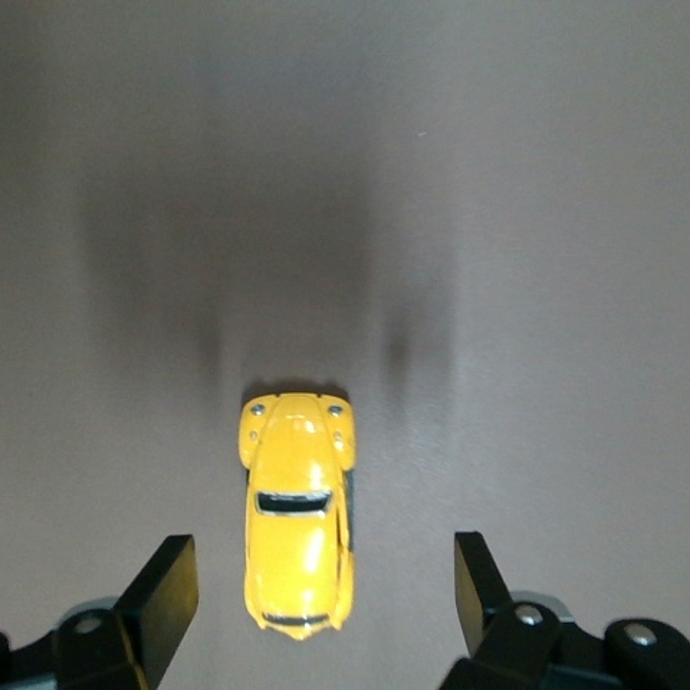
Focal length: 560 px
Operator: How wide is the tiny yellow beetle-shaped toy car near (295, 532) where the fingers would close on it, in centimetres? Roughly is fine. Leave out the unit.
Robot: 4
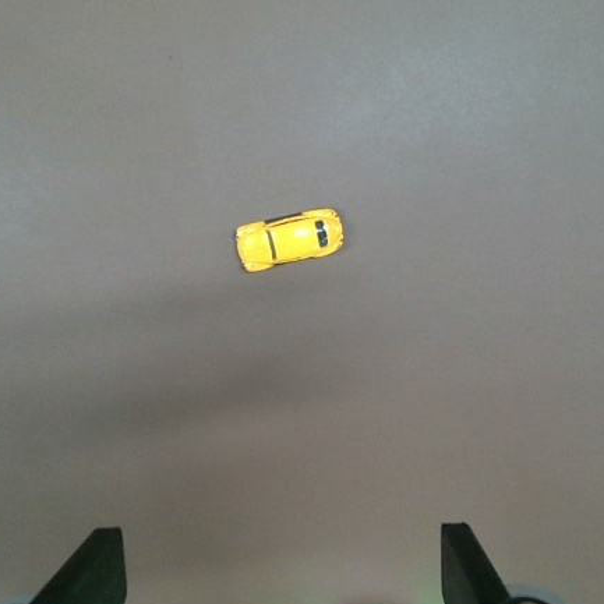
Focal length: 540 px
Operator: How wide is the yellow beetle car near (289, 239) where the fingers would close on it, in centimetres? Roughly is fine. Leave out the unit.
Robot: 4
